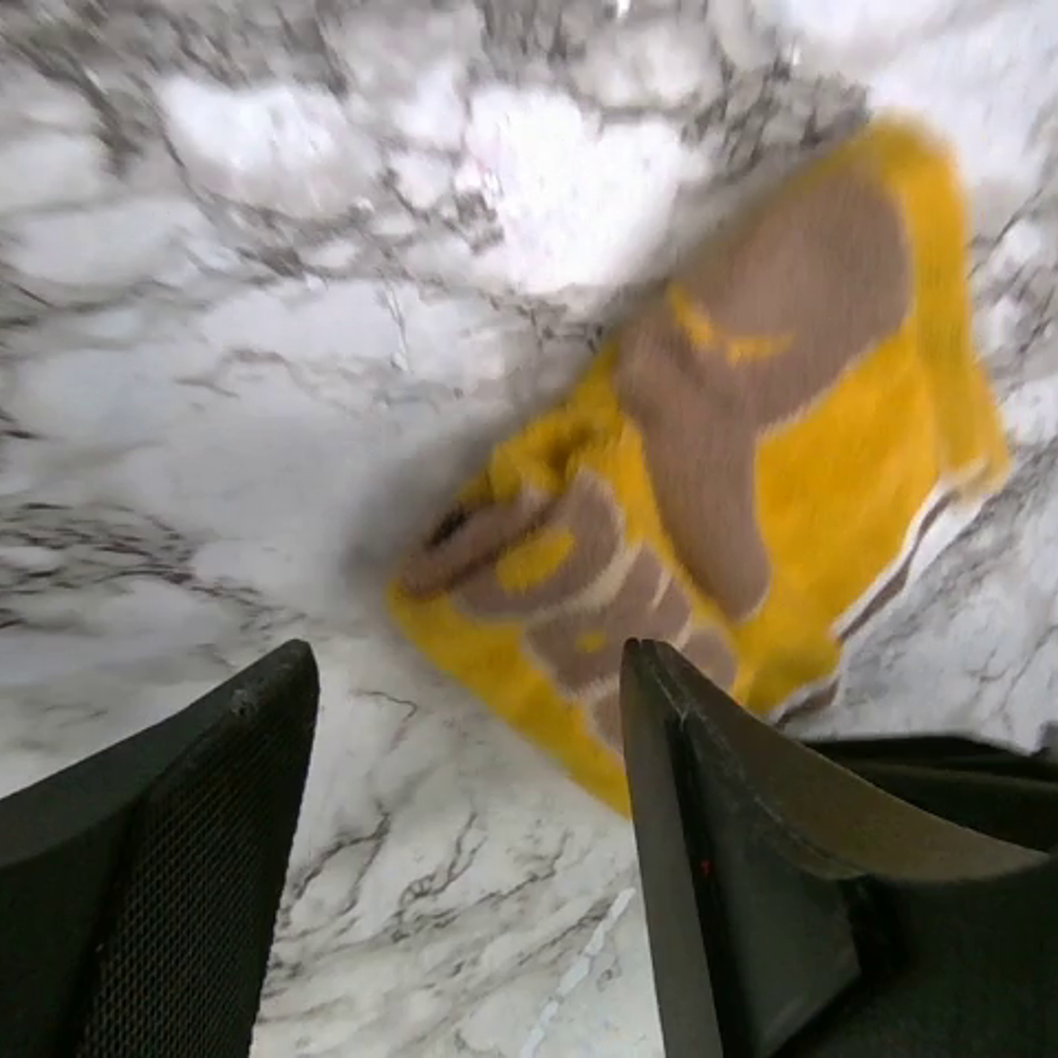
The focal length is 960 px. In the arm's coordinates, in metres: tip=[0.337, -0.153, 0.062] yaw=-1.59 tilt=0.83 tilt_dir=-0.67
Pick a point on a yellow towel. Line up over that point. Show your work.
Yellow towel: at (695, 516)
Going straight down, the gripper lands at: (323, 576)
Offset right in the picture ~ 0.080 m
Offset up in the picture ~ 0.008 m
Picture right, in the arm's axes = (cos(yaw), sin(yaw)) = (cos(-1.59), sin(-1.59)) = (-0.019, -1.000)
Picture up, in the arm's axes = (-sin(yaw), cos(yaw)) = (1.000, -0.019)
Move = offset right * picture right + offset up * picture up = 0.080 * (-0.019, -1.000) + 0.008 * (1.000, -0.019) = (0.006, -0.080) m
New position = tip + move = (0.337, -0.153) + (0.006, -0.080) = (0.343, -0.233) m
Distance to move = sqrt(0.006**2 + (-0.080)**2) = 0.080 m
Lined up before the move (within 0.02 m)? 0.080 >= 0.02, so no
